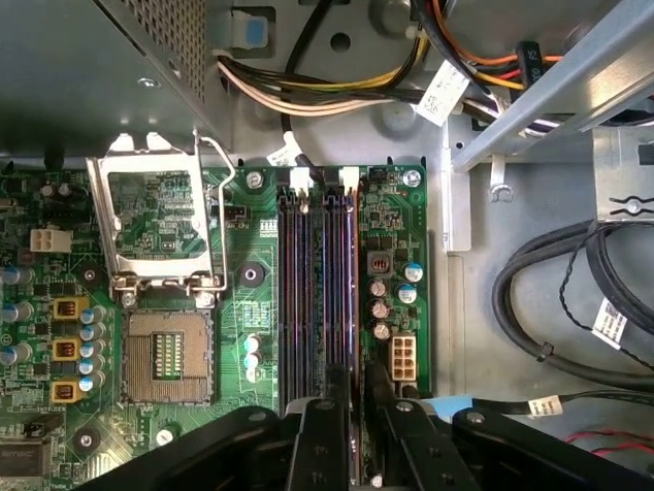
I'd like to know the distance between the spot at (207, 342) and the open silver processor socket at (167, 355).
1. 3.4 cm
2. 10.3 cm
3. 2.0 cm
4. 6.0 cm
3.
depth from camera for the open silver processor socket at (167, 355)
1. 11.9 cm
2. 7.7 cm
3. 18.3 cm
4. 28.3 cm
3.
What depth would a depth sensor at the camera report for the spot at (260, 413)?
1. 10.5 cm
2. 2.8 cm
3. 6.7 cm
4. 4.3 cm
1.
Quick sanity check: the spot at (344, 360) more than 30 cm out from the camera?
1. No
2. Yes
1.
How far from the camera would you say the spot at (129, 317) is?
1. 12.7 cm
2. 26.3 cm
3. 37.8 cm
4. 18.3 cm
4.
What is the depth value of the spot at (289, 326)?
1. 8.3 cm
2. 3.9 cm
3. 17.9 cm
3.
